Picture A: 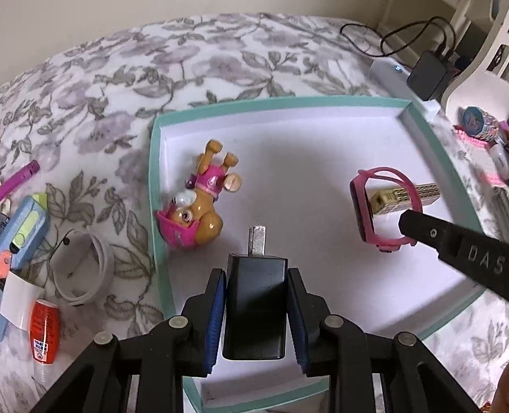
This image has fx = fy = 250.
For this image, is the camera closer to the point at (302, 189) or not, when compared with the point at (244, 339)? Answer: No.
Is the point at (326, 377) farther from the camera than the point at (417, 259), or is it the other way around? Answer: The point at (417, 259).
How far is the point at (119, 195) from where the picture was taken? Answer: Roughly 7.7 in.
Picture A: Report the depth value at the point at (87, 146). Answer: Roughly 8.5 in.
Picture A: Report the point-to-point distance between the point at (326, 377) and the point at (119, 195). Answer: Roughly 8.7 in.
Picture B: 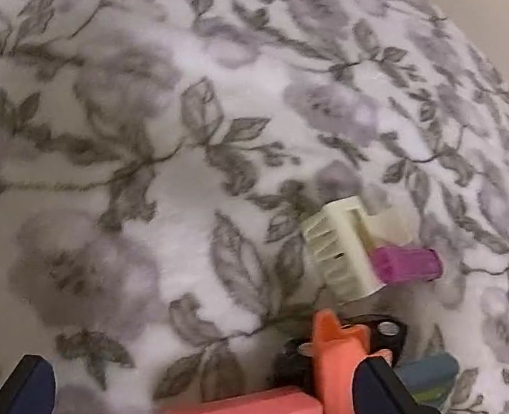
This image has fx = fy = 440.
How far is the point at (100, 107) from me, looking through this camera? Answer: Roughly 9.0 in.
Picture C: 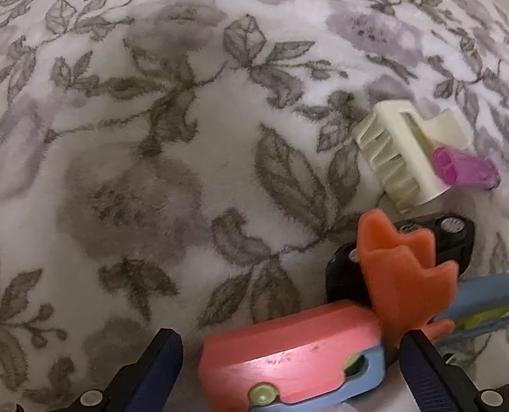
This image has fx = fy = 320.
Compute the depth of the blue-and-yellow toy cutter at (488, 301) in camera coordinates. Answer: Roughly 4.4 in.
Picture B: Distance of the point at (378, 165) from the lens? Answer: Roughly 11.5 in.
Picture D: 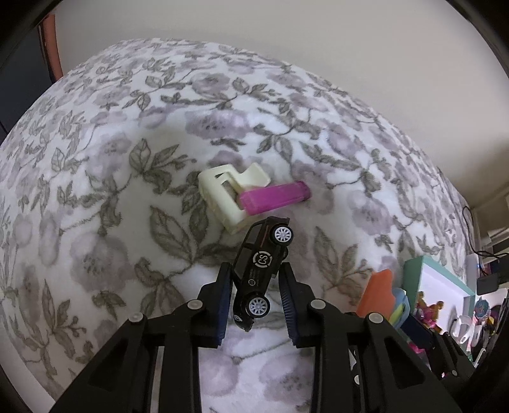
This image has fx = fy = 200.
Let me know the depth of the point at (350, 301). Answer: Roughly 6.4 in.
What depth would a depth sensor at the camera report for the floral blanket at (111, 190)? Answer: Roughly 6.1 in.
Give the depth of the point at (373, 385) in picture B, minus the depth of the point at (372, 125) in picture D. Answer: -7.4 in.
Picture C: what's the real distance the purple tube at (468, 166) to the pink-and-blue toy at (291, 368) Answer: Roughly 5.0 in.
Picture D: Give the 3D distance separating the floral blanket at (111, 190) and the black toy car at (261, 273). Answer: Roughly 6.5 in.
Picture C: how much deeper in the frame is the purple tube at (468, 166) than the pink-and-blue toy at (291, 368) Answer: Roughly 1.3 in.
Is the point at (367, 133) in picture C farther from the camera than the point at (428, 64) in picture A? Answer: No.
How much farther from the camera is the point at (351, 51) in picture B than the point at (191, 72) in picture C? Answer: 6.8 in.
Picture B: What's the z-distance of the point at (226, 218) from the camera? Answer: Roughly 9.1 in.
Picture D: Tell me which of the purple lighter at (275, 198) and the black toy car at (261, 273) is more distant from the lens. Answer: The purple lighter.
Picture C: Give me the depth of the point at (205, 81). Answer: Roughly 6.4 in.
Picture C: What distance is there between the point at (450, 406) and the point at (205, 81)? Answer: Roughly 6.9 in.
